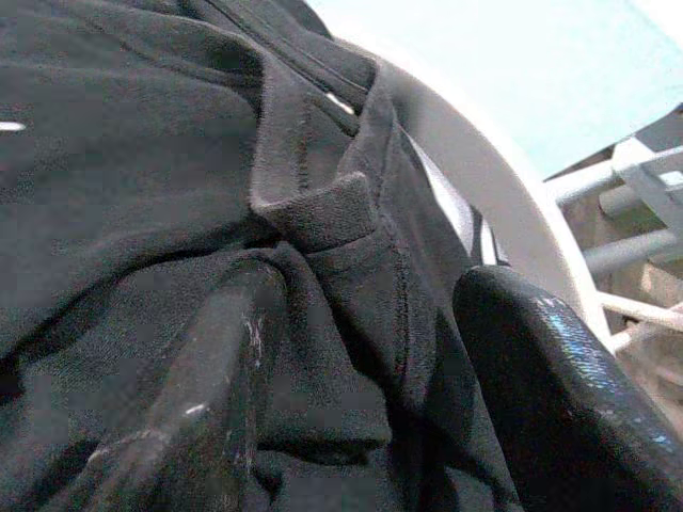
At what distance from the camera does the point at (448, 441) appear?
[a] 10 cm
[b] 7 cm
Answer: a
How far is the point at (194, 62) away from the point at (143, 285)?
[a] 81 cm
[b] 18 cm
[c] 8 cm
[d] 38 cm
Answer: c
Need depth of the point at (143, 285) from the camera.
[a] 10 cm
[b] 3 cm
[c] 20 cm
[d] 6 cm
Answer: a
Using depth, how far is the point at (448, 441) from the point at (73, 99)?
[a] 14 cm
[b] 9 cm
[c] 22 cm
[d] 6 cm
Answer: a
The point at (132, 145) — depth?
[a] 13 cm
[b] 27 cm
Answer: a
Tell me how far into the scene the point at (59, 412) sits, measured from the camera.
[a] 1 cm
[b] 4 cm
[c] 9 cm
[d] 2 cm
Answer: c
